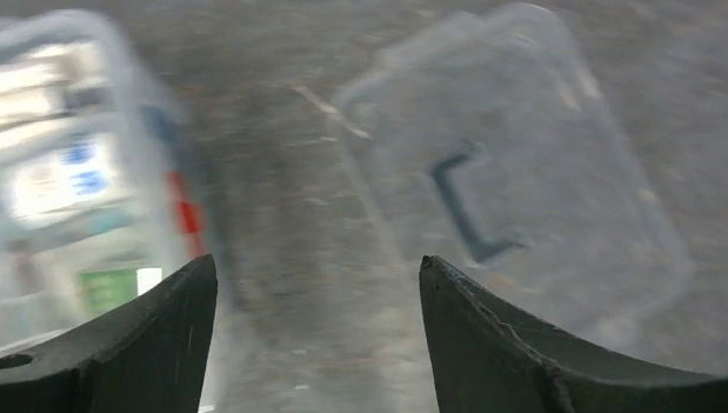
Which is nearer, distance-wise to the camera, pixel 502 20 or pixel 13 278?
pixel 13 278

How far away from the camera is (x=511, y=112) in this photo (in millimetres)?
368

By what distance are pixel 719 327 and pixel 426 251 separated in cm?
20.6

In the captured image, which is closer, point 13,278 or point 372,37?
point 13,278

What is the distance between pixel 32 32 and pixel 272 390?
260mm

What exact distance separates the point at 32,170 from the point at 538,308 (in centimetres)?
31.8

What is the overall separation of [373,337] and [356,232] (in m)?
0.073

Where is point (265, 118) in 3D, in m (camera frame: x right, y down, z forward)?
(-0.071, -0.063, 0.360)

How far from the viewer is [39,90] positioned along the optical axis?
23.3 cm

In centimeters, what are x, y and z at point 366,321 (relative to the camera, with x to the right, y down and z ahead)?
(0.1, 8.0, 35.4)

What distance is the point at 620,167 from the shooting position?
36.9cm

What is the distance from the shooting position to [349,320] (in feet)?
1.161

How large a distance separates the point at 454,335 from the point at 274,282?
0.855ft

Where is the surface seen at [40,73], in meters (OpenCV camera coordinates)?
(-0.156, -0.064, 0.232)

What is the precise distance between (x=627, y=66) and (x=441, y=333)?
13.05 inches

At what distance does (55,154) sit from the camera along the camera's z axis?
8.76 inches

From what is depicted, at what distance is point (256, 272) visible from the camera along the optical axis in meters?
0.353

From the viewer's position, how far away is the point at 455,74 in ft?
1.206

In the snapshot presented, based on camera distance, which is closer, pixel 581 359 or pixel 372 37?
pixel 581 359

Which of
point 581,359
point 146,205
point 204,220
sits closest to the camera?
point 581,359

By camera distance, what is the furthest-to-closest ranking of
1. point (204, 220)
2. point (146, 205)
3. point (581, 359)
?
point (204, 220)
point (146, 205)
point (581, 359)

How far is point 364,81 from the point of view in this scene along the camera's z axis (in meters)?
0.364

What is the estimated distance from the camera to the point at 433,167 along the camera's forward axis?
1.190 feet
